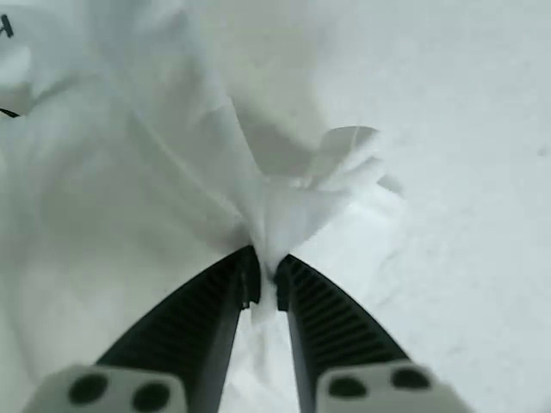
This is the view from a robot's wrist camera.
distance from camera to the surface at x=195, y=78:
14.4 cm
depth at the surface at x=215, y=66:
16.6 cm
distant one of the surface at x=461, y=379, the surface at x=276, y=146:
the surface at x=461, y=379
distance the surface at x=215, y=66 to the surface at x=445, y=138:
11.7 cm
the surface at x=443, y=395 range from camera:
6.0 cm
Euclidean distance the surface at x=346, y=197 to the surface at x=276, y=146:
5.0 cm
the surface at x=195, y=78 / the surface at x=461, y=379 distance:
21.7 cm
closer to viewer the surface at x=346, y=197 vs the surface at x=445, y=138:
the surface at x=346, y=197
